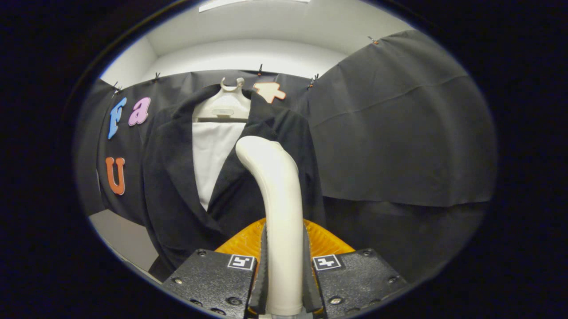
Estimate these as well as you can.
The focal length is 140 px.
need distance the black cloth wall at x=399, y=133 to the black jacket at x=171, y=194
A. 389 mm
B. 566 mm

B. 566 mm

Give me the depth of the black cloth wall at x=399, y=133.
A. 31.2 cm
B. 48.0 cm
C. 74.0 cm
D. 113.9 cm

A. 31.2 cm

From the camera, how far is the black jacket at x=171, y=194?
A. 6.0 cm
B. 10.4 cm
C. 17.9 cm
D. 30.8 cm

C. 17.9 cm

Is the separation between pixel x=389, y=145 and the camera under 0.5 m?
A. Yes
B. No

A. Yes

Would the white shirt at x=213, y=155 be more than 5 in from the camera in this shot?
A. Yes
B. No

A. Yes

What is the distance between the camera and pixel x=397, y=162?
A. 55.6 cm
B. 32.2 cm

B. 32.2 cm

